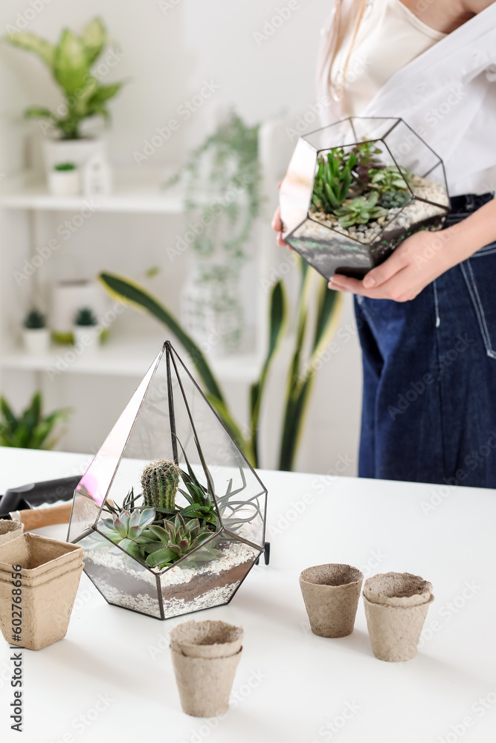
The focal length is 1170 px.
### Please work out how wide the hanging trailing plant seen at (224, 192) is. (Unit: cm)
Something like 16.3 cm.

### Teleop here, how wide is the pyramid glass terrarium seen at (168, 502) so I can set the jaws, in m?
Maybe 0.187 m.

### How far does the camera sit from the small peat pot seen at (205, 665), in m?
Close to 1.063 m.

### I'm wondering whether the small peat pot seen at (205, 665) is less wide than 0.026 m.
No.

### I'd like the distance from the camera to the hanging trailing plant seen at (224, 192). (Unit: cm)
Roughly 202.6 cm.

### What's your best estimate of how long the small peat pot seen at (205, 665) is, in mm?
Looks like 88 mm.

